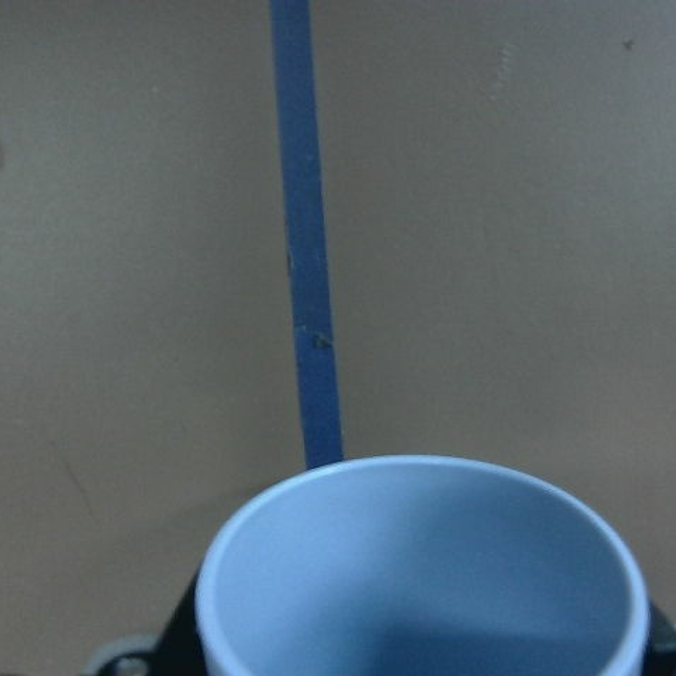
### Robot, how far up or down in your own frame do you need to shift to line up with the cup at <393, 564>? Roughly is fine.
up 0.01m

